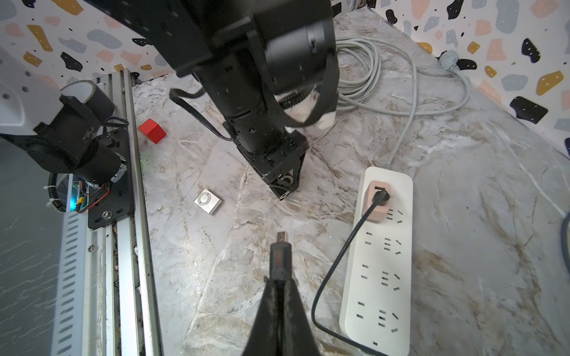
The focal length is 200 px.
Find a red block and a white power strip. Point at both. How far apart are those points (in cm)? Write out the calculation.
Red block: at (151, 129), depth ≈ 39.6 cm
White power strip: at (375, 309), depth ≈ 24.1 cm
Gap in the image plane ≈ 44.0 cm
Depth gap = 39.6 − 24.1 = 15.5 cm
Total distance = √(gap in the image plane² + depth gap²) = √(44.0² + 15.5²) = 46.7 cm
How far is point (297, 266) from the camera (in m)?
0.294
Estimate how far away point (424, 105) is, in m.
0.420
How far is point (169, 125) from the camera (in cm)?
43.6
